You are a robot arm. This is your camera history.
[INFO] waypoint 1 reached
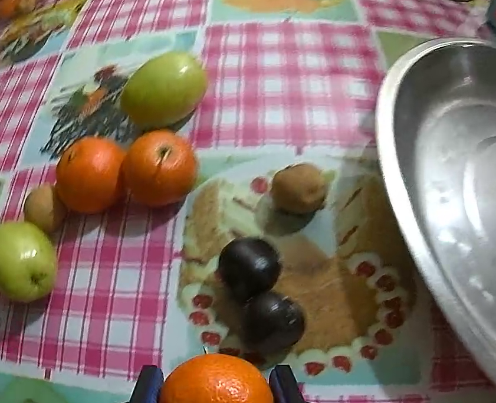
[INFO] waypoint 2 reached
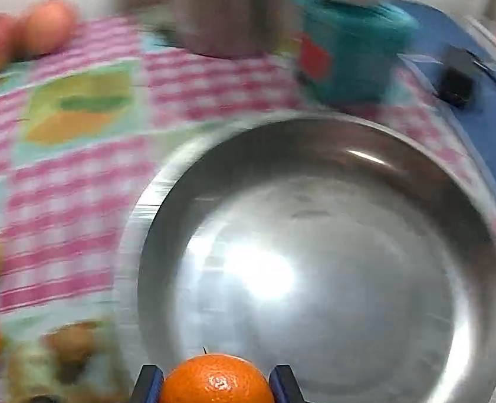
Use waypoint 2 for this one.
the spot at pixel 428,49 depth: 38.9 cm
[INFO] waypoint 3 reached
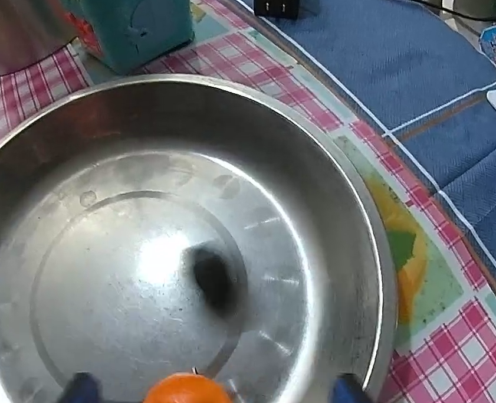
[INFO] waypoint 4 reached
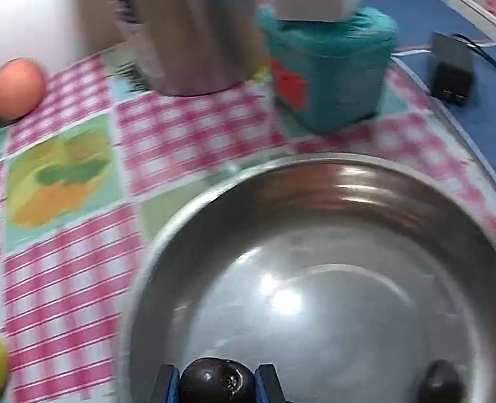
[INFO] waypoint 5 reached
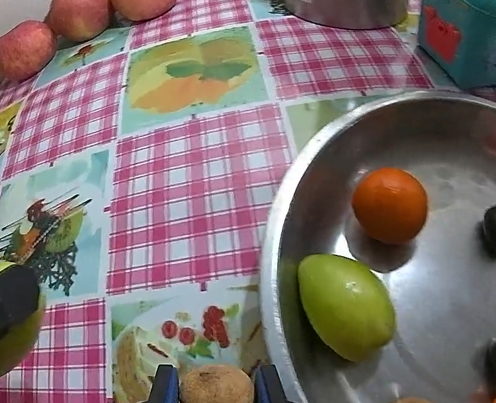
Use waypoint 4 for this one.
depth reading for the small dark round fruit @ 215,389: 10.1 cm
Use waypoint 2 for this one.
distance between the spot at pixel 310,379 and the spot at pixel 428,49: 41.0 cm
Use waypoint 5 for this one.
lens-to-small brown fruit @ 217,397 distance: 10.2 cm
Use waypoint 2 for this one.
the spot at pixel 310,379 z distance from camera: 17.7 cm
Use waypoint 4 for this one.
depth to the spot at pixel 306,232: 22.8 cm
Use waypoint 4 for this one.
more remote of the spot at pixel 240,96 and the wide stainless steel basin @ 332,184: The spot at pixel 240,96
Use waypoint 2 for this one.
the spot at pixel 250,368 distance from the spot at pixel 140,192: 17.0 cm
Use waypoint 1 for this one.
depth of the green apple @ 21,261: 14.1 cm
